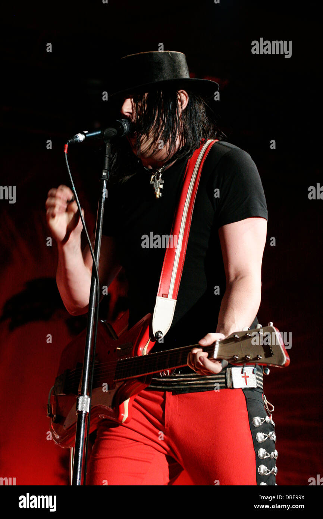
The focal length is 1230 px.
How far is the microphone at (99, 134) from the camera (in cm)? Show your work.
Edges: (67, 143), (130, 125)
Physical span parallel to the image plane ≈ 19.2 cm
Apparent span = √((130 - 67)² + (143 - 125)²) = 66 px
Depth = focal length · physical span / apparent span = 1230 · 19.2 / 66 = 357.8 cm
